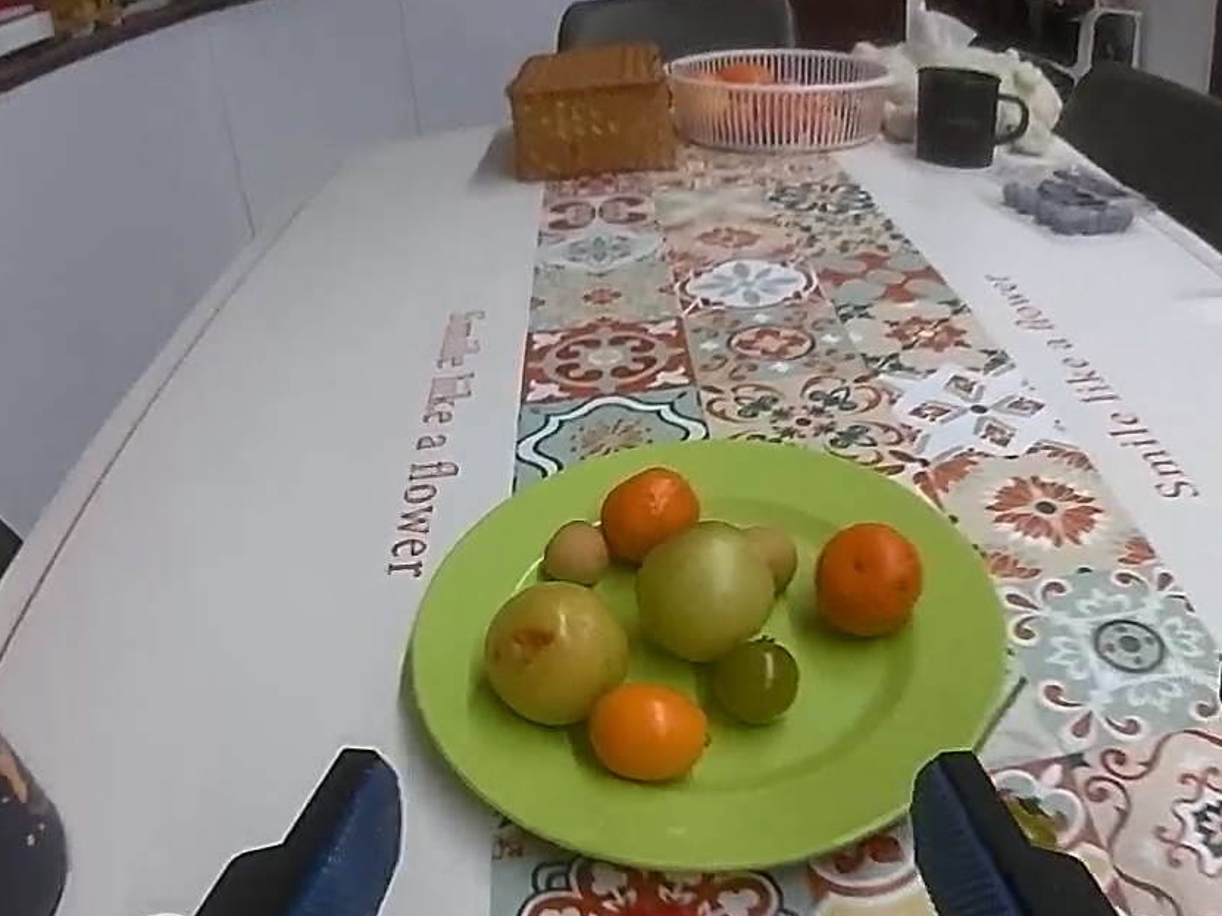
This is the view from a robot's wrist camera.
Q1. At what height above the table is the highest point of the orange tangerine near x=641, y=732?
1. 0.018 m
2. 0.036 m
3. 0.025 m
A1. 2

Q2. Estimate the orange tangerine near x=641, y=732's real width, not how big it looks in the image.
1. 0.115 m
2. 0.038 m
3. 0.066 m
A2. 2

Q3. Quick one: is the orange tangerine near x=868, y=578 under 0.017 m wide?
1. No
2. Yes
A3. 1

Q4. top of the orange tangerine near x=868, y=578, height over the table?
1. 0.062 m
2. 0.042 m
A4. 2

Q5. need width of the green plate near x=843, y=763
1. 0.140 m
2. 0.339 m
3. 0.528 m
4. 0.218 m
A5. 4

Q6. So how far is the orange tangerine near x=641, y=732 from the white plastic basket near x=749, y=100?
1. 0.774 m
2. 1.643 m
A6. 1

